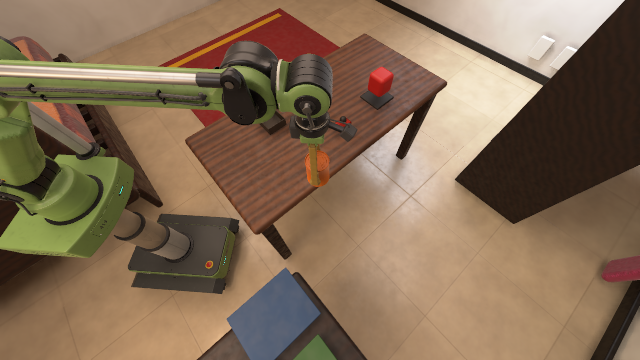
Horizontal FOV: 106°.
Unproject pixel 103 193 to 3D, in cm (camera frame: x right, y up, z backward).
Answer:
(-80.6, -5.0, -90.7)

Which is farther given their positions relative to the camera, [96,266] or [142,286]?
[96,266]

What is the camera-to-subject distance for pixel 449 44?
288.3 cm

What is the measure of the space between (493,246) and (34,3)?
476.0 centimetres

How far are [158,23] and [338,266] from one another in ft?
12.54

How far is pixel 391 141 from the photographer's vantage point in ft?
7.35

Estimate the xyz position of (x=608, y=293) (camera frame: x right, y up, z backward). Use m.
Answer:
(1.897, -0.746, -1.602)

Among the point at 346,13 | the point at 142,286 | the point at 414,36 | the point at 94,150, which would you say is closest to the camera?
the point at 94,150

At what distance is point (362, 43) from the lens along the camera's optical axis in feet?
5.42

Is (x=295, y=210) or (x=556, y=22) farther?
(x=556, y=22)

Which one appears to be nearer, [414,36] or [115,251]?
[115,251]

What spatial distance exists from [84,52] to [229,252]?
3259mm

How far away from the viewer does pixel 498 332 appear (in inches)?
59.80

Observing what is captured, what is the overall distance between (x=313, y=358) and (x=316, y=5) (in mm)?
3958

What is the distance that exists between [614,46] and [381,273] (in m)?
1.56

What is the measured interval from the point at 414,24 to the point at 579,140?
2598 millimetres

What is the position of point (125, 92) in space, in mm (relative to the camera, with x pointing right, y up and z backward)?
(-294, 132, -369)

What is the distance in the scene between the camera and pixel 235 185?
45.74 inches

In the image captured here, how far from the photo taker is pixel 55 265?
1799 mm

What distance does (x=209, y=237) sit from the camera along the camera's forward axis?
162.1 centimetres

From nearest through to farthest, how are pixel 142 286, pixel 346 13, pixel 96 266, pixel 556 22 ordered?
1. pixel 142 286
2. pixel 96 266
3. pixel 556 22
4. pixel 346 13

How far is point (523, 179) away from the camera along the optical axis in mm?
1555

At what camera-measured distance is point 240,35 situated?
3.06 meters
